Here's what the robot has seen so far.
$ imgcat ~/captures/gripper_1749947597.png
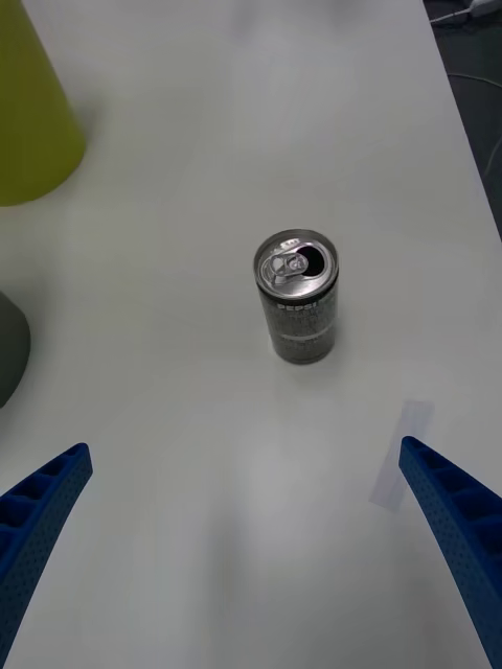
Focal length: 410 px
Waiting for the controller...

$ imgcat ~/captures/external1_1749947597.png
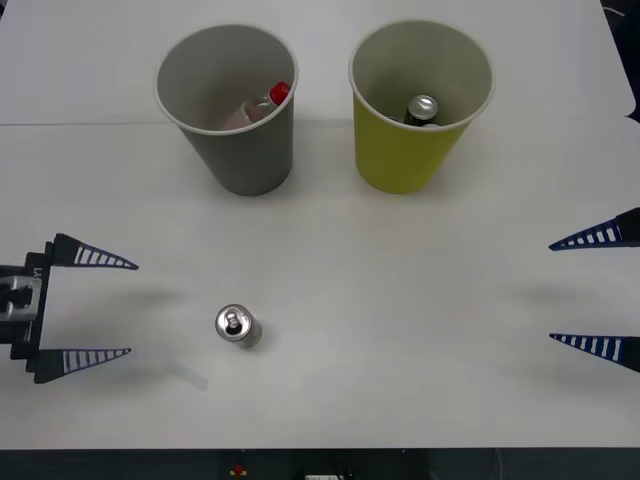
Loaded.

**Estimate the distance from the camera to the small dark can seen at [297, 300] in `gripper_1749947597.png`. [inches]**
9.6

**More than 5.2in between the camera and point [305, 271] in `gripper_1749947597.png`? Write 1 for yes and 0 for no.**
1

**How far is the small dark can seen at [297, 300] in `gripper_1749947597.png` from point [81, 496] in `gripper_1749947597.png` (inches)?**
8.9

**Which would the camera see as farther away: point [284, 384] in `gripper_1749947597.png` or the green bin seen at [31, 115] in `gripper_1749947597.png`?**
green bin seen at [31, 115] in `gripper_1749947597.png`

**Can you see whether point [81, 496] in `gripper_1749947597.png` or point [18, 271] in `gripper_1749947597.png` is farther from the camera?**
point [18, 271] in `gripper_1749947597.png`

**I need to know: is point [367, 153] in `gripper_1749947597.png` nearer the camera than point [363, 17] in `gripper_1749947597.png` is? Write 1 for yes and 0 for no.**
1

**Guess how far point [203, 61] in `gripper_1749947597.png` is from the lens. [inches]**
21.5

